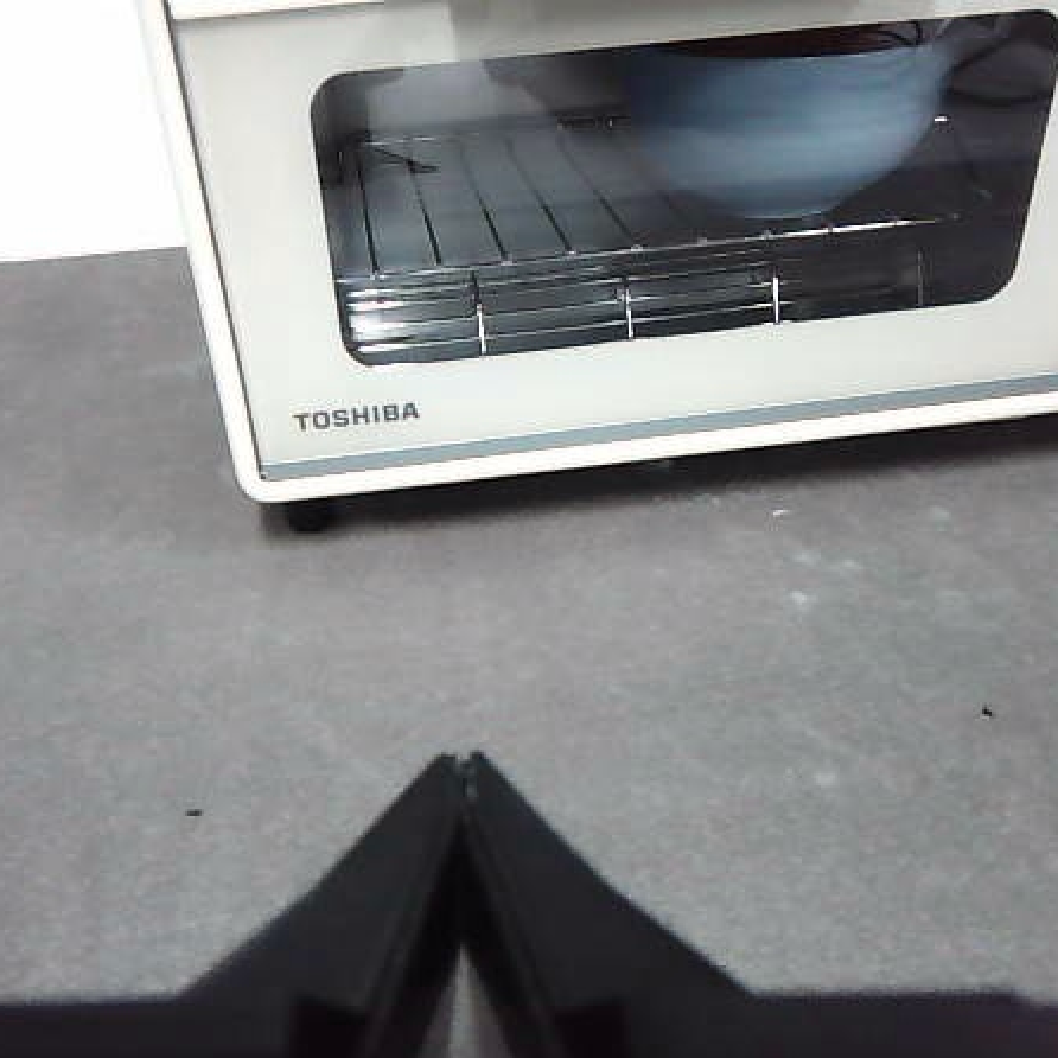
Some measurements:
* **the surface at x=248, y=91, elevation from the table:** 15 centimeters
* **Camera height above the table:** 21 centimeters
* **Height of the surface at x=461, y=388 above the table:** 6 centimeters
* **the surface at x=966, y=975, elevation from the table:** 0 centimeters
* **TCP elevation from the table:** 11 centimeters
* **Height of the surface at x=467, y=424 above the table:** 4 centimeters
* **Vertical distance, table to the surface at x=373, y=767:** 0 centimeters
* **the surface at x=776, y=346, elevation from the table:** 6 centimeters
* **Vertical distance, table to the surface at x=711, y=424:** 4 centimeters
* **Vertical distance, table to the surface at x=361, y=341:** 8 centimeters
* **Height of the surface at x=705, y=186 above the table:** 11 centimeters
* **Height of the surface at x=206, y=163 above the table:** 13 centimeters
